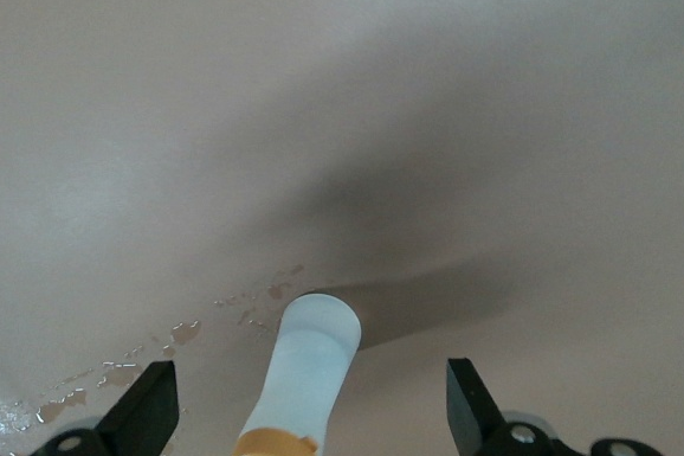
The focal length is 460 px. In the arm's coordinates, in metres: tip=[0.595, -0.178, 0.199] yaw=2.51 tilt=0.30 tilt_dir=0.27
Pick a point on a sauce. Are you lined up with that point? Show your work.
Sauce: at (313, 358)
Spot straight below the gripper: (376, 185)
Error right in the picture ≈ -0.036 m
Error up in the picture ≈ -0.110 m
Picture right, in the arm's axes = (cos(yaw), sin(yaw)) = (cos(2.51), sin(2.51)) = (-0.807, 0.590)
Picture up, in the arm's axes = (-sin(yaw), cos(yaw)) = (-0.590, -0.807)
Move = error right × picture right + error up × picture up = -0.036 × (-0.807, 0.590) + (-0.110) × (-0.590, -0.807) = (0.094, 0.068) m
New position = tip + move = (0.595, -0.178) + (0.094, 0.068) = (0.689, -0.110) m
Length of the move = √(0.094² + 0.068²) = 0.116 m
Lined up (within 0.02 m)? 0.116 ≥ 0.02, so no
